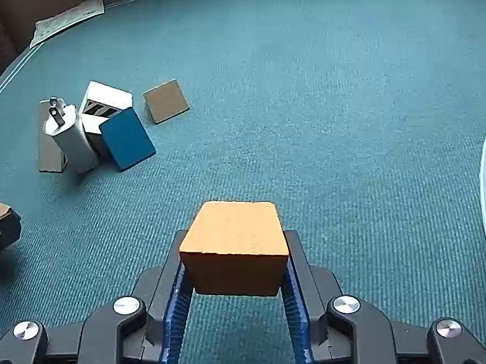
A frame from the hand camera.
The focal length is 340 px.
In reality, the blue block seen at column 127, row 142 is 30 millimeters wide.
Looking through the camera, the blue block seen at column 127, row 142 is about 240 millimeters away.
